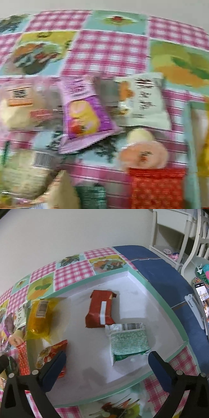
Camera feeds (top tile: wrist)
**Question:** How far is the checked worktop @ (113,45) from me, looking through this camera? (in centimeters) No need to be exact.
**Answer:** ~33 cm.

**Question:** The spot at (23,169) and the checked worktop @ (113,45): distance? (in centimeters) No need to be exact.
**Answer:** ~24 cm.

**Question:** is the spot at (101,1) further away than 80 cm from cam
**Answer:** No.

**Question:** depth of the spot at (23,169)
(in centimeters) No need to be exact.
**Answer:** ~18 cm.

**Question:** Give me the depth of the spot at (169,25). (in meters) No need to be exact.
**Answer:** ~0.37 m.

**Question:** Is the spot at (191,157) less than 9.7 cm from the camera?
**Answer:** No.

